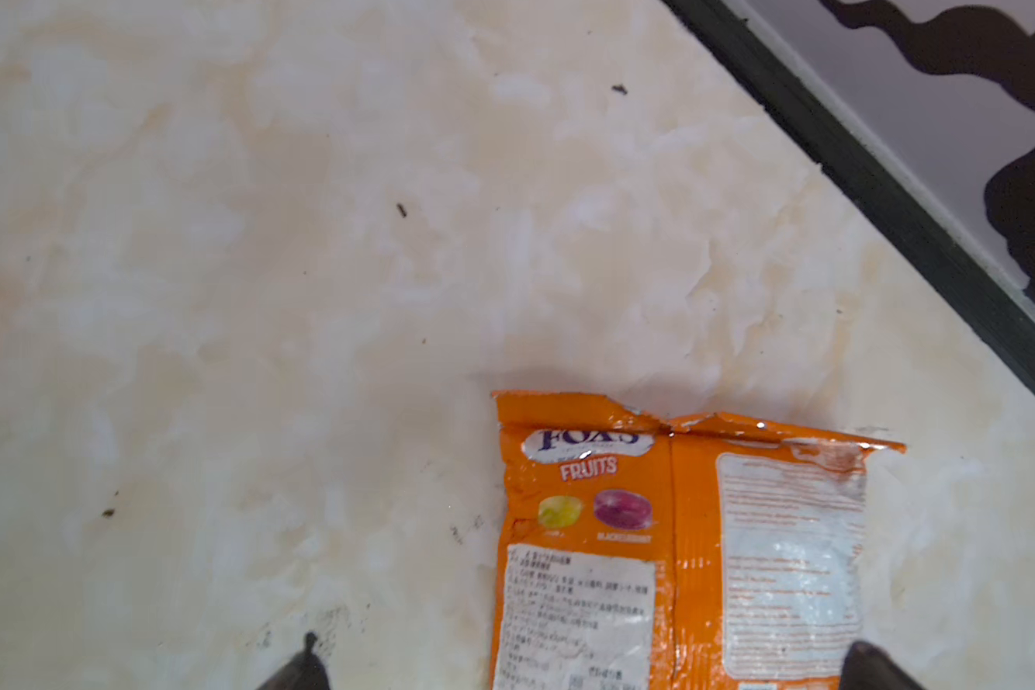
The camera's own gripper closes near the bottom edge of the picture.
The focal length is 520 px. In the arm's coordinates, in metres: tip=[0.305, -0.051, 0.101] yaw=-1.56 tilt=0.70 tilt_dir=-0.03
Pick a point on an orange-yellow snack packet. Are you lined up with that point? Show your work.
Orange-yellow snack packet: pixel (678, 606)
Spot straight below the gripper: (568, 610)
Offset right in the image ≈ 0.032 m
Offset up in the image ≈ 0.002 m
Image right, in the arm's axes = (cos(yaw), sin(yaw)) = (cos(-1.56), sin(-1.56)) = (0.011, -1.000)
Image up, in the arm's axes = (-sin(yaw), cos(yaw)) = (1.000, 0.011)
Move = offset right · image right + offset up · image up = 0.032 · (0.011, -1.000) + 0.002 · (1.000, 0.011) = (0.002, -0.032) m
Target = tip + move = (0.305, -0.051) + (0.002, -0.032) = (0.307, -0.083) m
Length of the move = √(0.002² + (-0.032)²) = 0.032 m
Lined up (within 0.02 m)? 0.032 ≥ 0.02, so no
